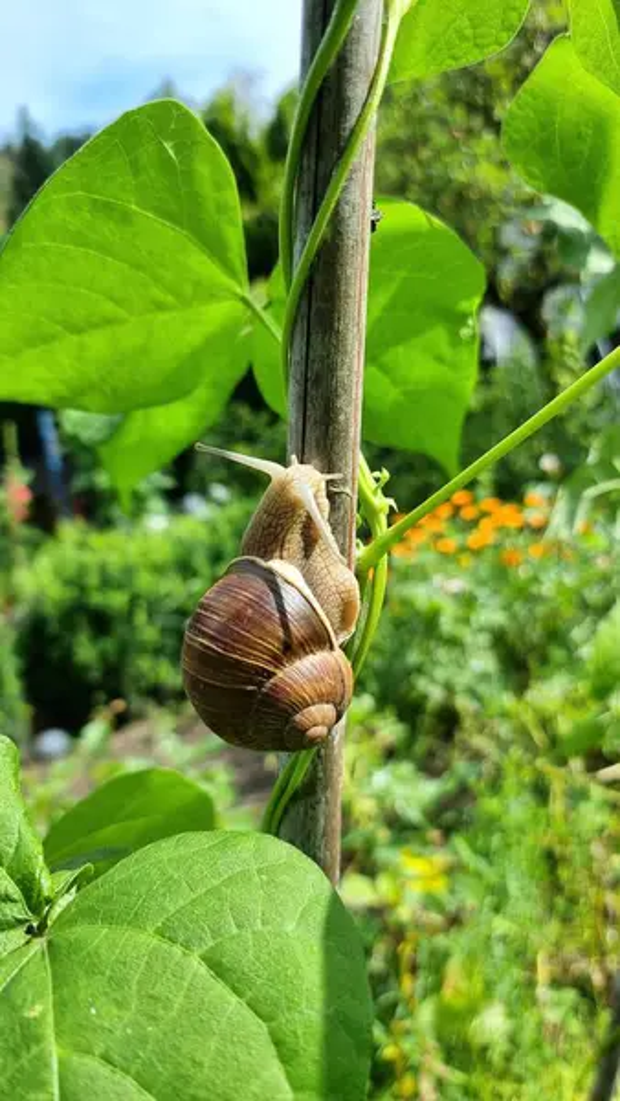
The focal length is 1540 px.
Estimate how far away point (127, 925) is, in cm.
26.8
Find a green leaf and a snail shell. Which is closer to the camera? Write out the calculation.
Green leaf: at (420, 334), depth ≈ 35.8 cm
Snail shell: at (265, 659), depth ≈ 31.6 cm
Comparison: 31.6 < 35.8
Closer: snail shell
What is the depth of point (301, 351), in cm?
30.0
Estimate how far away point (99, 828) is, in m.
0.351
